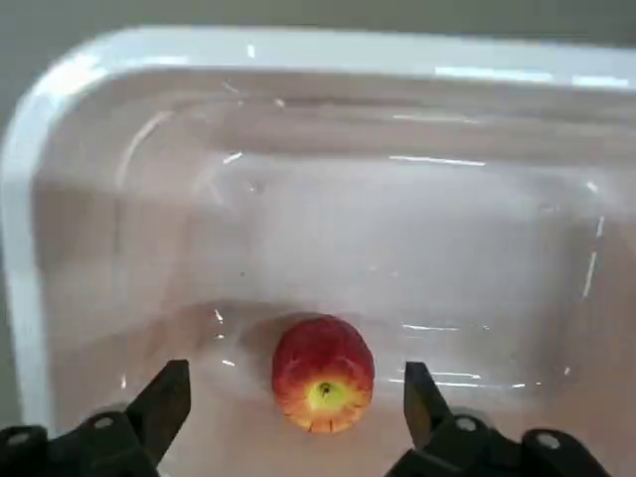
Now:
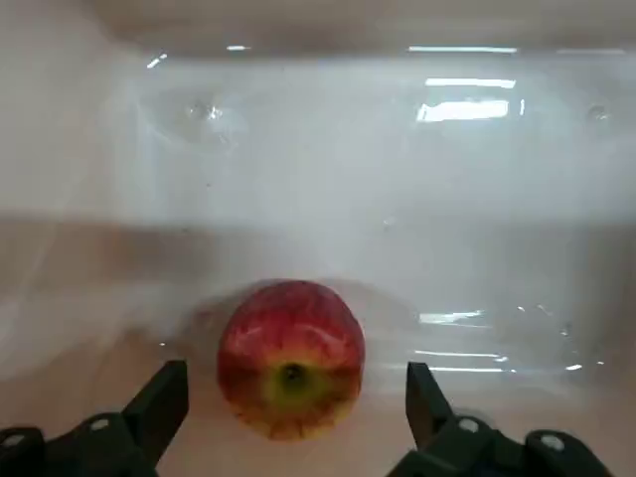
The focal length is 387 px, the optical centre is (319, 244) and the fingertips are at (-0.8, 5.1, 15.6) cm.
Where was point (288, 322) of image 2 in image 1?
[327, 354]
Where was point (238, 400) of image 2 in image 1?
[288, 405]
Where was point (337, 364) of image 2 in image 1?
[358, 383]
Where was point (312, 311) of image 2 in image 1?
[342, 346]
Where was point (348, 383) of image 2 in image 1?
[364, 395]
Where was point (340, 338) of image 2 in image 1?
[361, 365]
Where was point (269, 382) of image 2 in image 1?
[311, 394]
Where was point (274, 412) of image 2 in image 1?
[313, 414]
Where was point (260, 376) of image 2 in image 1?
[305, 389]
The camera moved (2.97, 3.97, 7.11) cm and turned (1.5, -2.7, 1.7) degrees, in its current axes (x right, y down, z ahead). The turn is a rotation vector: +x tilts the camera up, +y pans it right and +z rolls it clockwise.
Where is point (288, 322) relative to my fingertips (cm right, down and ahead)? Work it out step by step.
Match in image 1: (327, 354)
Lens distortion: small
Without the rotation = (327, 354) rotated by (-1.5, 2.7, -1.7) degrees = (349, 365)
Parallax in x = 349 − 288 = 61 px
Pixels from centre = 349 − 319 = 30 px
Depth = (focal length × move right − pixels from centre × move ahead) / parallax = (387 × 2.97 − 30 × 7.11) / 61 = (1149.39 − 213.3) / 61 = 936.09 / 61 = 15.3 cm
Right of the camera = (x − centre x) × depth / focal length = (288 − 319) × 15.3 / 387 = -1.2 cm
Down from the camera = (y − centre y) × depth / focal length = (322 − 244) × 15.3 / 387 = 3.1 cm
Offset = (right, down, depth) − fingertips = (-1.2, 3.1, 15.3) − (-0.8, 5.1, 15.6) = (-0.4, -2.0, -0.3) cm
Between the fingers? no
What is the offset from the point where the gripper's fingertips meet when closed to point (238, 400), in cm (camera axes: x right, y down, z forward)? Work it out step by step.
Match in image 1: (288, 405)
Lens distortion: small
Without the rotation = (288, 405) rotated by (-1.5, 2.7, -1.7) degrees = (311, 417)
Parallax in x = 311 − 238 = 73 px
Pixels from centre = 311 − 319 = -8 px
Depth = (focal length × move right − pixels from centre × move ahead) / parallax = (387 × 2.97 − (-8) × 7.11) / 73 = (1149.39 − (-56.88)) / 73 = 1206.27 / 73 = 16.5 cm
Right of the camera = (x − centre x) × depth / focal length = (238 − 319) × 16.5 / 387 = -3.5 cm
Down from the camera = (y − centre y) × depth / focal length = (400 − 244) × 16.5 / 387 = 6.7 cm
Offset = (right, down, depth) − fingertips = (-3.5, 6.7, 16.5) − (-0.8, 5.1, 15.6) = (-2.7, 1.6, 0.9) cm
Between the fingers? no
